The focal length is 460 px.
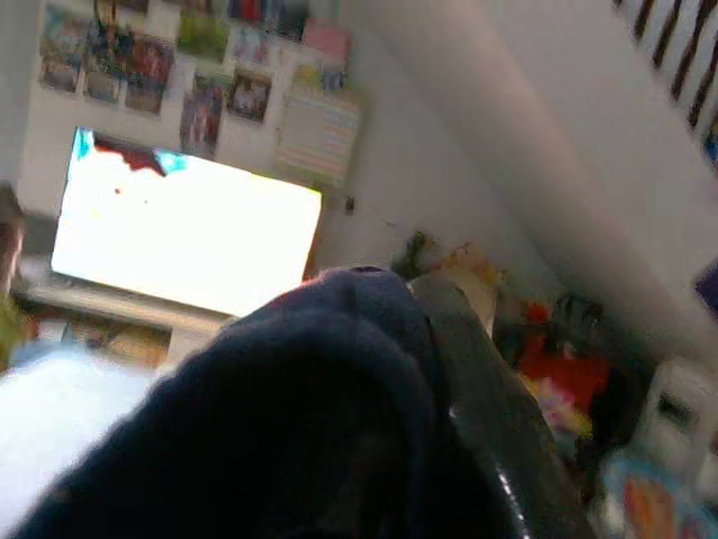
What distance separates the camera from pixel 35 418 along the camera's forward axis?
21.40 inches

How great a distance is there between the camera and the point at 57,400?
592 mm

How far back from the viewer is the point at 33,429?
1.717ft

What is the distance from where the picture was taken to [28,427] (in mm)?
524
